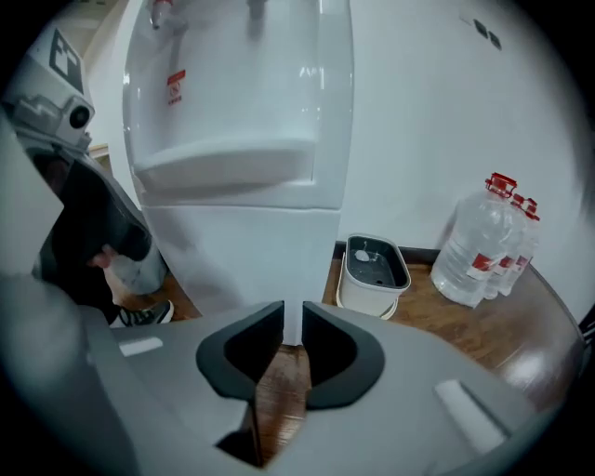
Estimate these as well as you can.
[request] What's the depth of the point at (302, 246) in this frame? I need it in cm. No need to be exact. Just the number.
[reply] 15
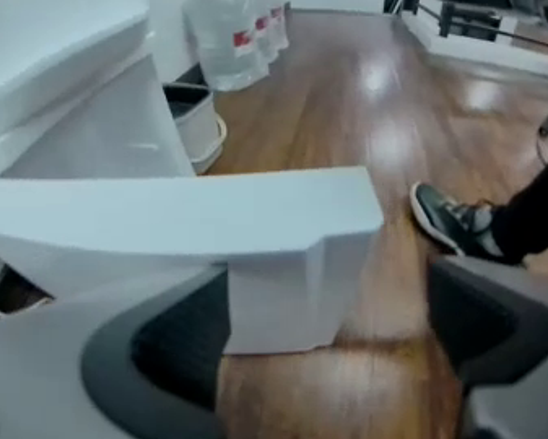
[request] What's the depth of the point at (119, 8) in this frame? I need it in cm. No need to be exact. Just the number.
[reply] 20
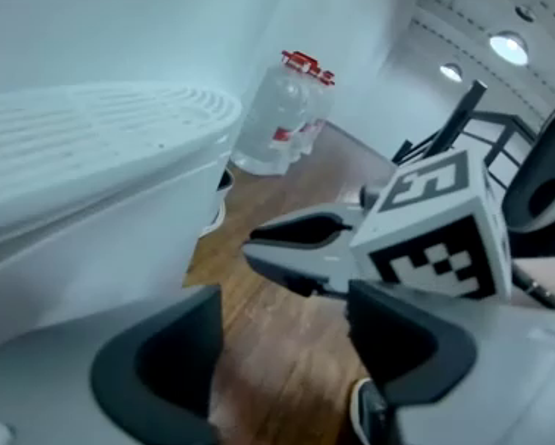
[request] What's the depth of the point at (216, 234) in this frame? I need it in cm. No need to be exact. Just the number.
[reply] 61
